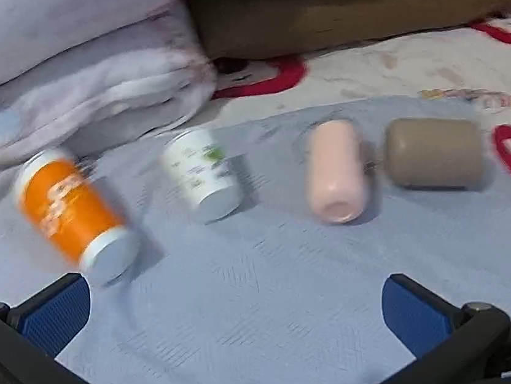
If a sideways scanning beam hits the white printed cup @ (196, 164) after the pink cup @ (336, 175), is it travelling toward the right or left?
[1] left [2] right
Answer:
[1]
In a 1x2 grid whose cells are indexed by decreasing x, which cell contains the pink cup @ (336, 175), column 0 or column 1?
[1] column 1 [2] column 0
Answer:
[2]
